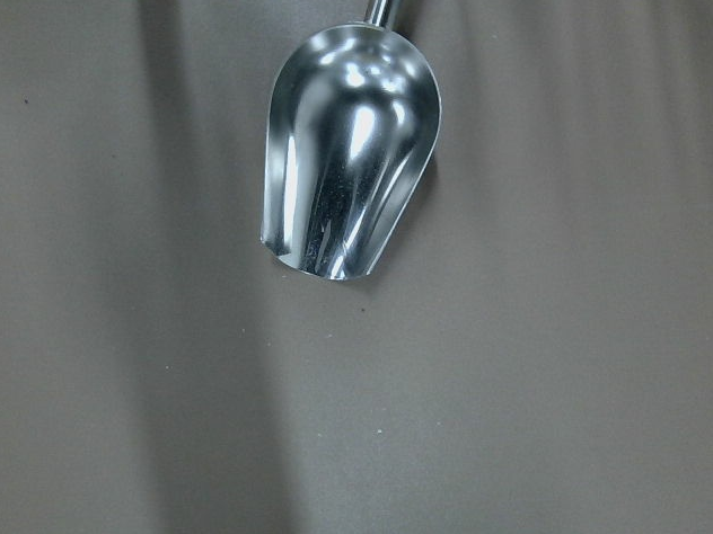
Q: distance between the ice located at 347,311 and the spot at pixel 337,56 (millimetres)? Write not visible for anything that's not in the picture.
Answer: not visible
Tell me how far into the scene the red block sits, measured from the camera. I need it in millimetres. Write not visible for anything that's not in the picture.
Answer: not visible
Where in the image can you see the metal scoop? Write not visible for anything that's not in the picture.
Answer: 349,154
